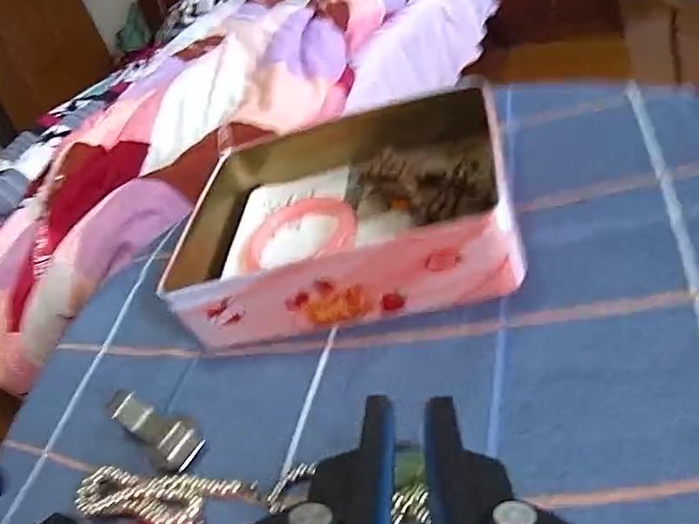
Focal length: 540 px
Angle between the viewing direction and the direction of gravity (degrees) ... 56
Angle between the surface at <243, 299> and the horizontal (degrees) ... 88
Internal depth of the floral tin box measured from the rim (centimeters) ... 4.2
